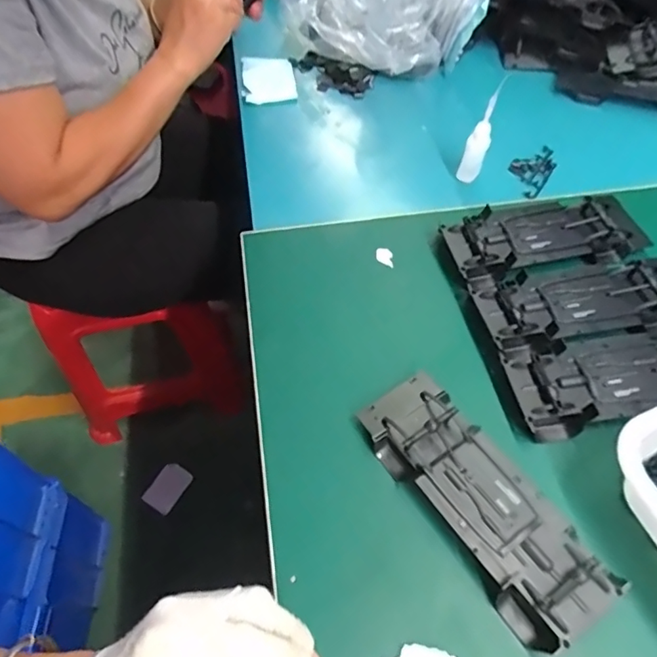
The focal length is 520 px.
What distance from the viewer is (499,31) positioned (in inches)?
29.32

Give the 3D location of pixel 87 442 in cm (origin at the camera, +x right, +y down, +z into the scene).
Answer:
(-54.6, 25.7, 113.3)

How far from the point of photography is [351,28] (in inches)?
27.05

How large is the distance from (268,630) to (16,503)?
0.591m

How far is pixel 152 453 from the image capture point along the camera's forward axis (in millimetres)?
1089

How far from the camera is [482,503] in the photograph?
38.7cm

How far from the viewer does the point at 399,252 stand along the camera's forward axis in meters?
0.527

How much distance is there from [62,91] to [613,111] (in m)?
0.654

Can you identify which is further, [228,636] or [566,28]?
[566,28]

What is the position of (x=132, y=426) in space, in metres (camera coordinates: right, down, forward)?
(-0.423, 0.210, 1.087)

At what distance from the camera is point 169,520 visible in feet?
3.517

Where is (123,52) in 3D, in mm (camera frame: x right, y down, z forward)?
(-255, -343, 612)

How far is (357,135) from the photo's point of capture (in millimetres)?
646

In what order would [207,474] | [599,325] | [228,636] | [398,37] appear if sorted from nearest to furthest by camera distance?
[228,636] → [599,325] → [398,37] → [207,474]

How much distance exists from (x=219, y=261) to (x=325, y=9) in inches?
14.88

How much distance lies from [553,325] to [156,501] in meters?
0.908

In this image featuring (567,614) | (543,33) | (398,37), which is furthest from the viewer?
(543,33)

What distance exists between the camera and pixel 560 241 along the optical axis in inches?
20.48

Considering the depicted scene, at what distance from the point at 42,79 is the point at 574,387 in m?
0.556

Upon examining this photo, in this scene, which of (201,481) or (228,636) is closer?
(228,636)

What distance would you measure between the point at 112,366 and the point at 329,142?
83.7 cm

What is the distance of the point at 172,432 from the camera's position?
109.8cm

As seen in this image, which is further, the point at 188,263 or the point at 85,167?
the point at 188,263
